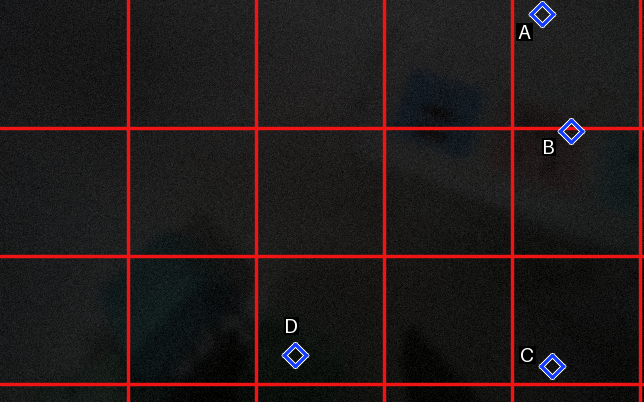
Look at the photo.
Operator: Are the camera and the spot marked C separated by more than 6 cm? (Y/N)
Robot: Y.
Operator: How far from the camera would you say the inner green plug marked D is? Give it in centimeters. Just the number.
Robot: 9.3
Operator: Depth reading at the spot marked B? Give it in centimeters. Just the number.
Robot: 10.2
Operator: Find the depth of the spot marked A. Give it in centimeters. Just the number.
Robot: 15.1
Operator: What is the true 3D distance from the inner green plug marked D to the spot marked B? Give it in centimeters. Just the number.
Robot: 14.3
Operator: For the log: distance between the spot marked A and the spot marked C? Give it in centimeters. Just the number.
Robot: 18.8
